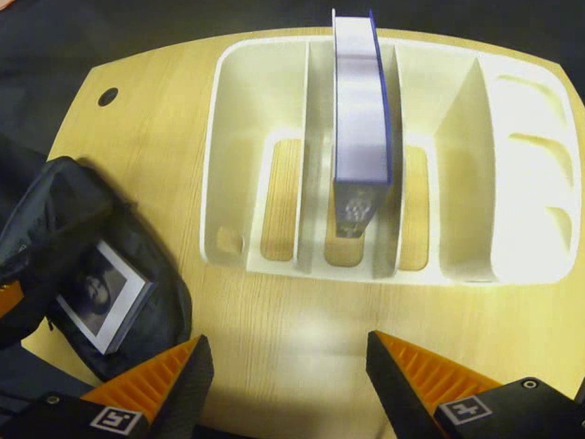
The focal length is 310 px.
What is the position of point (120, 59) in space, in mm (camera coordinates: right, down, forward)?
(-415, -450, 549)

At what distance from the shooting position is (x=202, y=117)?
0.454 meters

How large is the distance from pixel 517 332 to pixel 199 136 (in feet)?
1.867

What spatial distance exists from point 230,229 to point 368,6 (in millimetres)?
466

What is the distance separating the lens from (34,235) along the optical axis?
0.379 m

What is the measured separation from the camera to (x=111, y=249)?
36.9 cm

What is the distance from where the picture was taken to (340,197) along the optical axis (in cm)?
17.5

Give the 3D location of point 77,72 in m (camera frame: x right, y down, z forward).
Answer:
(-0.558, -0.445, 0.546)

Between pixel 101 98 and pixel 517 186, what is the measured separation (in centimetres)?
75.8

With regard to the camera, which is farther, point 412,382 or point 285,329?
point 285,329

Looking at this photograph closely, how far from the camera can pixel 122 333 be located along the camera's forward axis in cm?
35.2

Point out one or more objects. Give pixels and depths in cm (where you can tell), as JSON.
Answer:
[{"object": "blue-edged book", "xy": [362, 122], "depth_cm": 15.2}, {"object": "white bookshelf", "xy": [518, 188], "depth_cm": 19.8}, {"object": "schoolbag", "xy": [68, 215]}]

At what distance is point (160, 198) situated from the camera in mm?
428

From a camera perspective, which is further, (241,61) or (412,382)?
(241,61)

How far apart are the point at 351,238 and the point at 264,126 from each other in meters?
0.199

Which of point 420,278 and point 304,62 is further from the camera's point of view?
point 420,278

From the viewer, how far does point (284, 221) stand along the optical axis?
1.230 feet

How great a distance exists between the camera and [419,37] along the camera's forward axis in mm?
429
